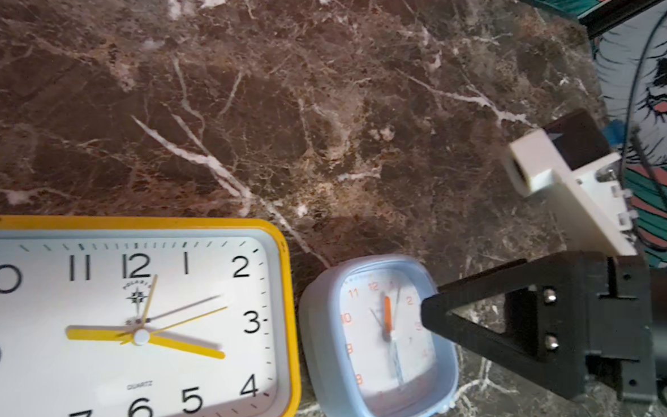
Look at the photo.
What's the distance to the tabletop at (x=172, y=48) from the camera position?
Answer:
230 millimetres
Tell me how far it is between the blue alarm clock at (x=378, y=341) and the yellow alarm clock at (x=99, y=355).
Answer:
146 millimetres
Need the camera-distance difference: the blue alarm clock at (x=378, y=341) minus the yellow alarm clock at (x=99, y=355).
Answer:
75 millimetres
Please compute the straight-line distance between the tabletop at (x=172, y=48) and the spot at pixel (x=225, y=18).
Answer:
47 millimetres
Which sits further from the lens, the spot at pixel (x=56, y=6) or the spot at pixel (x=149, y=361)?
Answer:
The spot at pixel (x=56, y=6)
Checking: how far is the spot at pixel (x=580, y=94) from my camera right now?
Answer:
569 millimetres
